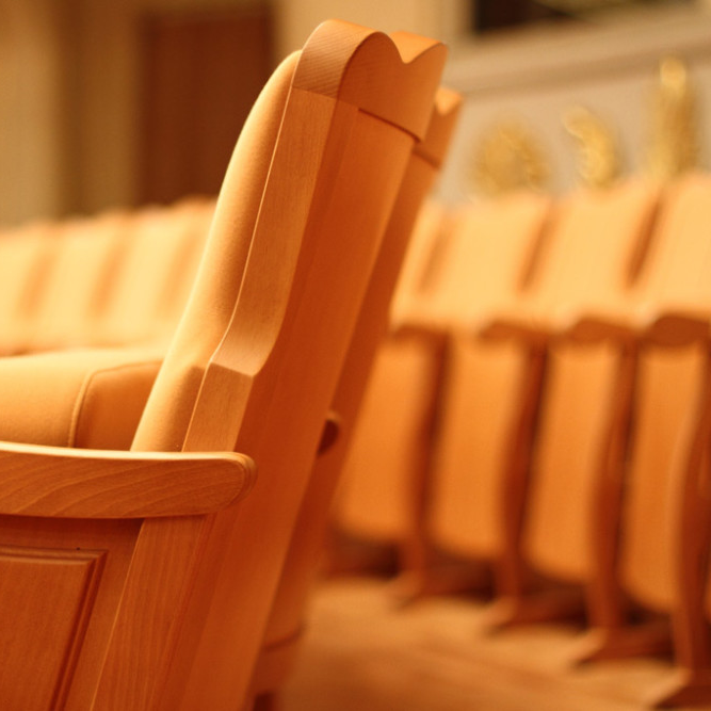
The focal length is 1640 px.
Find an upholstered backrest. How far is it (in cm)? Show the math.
Pixel: (216, 271)
Edge pixels: (156, 450), (290, 57)
Size in pixels = √((290 - 156)² + (450 - 57)²) = 415 px
Real size ≈ 37.2 cm
Distance from the camera = focal length · real size / size in pixels = 1640 · 37.2 / 415 = 147.0 cm
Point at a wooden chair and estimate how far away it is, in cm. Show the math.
Pixel: (349, 404)
Edge pixels: (263, 703), (442, 89)
Size in pixels = √((442 - 263)² + (703 - 89)²) = 640 px
Real size ≈ 71.3 cm
Distance from the camera = focal length · real size / size in pixels = 1640 · 71.3 / 640 = 182.7 cm
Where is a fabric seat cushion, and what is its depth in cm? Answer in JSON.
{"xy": [52, 397], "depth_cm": 149.6}
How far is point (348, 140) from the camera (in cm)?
146.9
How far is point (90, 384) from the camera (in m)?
1.49
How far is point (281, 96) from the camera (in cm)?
145.6
